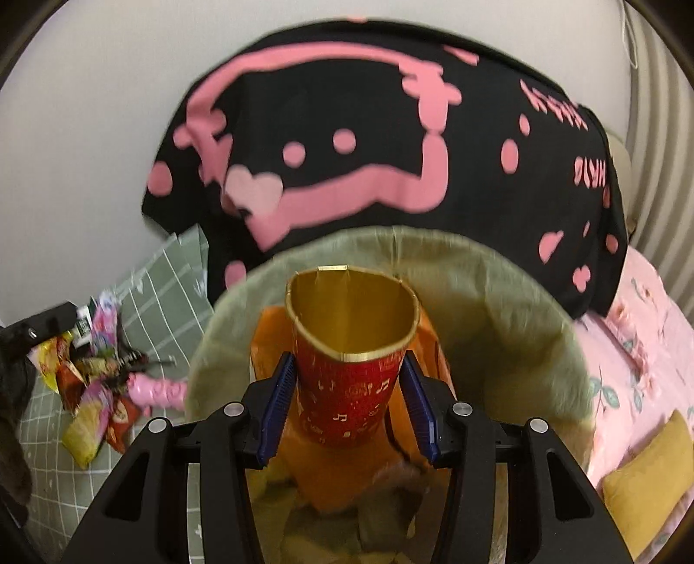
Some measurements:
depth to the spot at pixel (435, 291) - 7 inches
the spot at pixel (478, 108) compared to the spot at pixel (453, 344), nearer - The spot at pixel (453, 344)
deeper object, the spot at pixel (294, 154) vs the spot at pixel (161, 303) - The spot at pixel (161, 303)
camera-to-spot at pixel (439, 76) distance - 8 inches
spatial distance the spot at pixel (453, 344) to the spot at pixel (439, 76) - 11 inches
